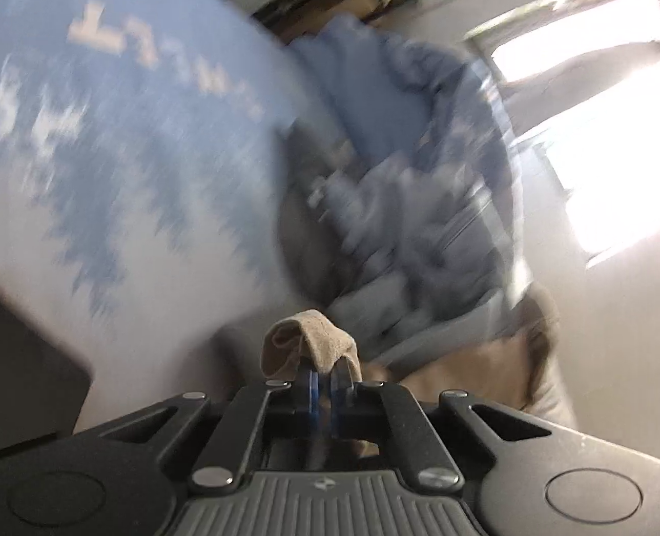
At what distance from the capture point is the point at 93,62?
211mm

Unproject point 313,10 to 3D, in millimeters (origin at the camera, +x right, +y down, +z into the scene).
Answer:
(-50, -825, 1025)

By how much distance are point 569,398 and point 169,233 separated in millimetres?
1418

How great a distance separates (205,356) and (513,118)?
1174 mm

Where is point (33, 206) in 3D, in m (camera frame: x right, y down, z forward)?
(-0.147, -0.031, 0.146)

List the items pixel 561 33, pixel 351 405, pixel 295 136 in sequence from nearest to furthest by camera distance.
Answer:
pixel 351 405, pixel 295 136, pixel 561 33

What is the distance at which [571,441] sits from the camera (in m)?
0.062

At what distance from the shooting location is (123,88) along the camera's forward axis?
235 millimetres

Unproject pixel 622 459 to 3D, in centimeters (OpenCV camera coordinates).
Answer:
(5.8, 3.8, 5.2)

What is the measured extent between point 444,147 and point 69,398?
0.698 metres

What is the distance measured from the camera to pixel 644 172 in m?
1.059

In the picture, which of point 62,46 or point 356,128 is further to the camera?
point 356,128

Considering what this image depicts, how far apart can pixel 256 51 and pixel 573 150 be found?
1.191 metres

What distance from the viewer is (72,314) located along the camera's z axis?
0.488 ft

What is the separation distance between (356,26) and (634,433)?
169.8cm

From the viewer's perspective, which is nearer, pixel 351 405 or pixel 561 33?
pixel 351 405

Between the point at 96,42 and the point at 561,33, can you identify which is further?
the point at 561,33

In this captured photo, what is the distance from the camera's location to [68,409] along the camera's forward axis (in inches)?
4.70

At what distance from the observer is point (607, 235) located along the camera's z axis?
1133mm

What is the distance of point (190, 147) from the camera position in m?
0.291

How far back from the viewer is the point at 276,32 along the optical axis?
107.5cm

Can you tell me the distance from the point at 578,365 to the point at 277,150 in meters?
1.260

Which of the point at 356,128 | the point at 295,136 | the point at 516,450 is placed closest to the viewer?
the point at 516,450
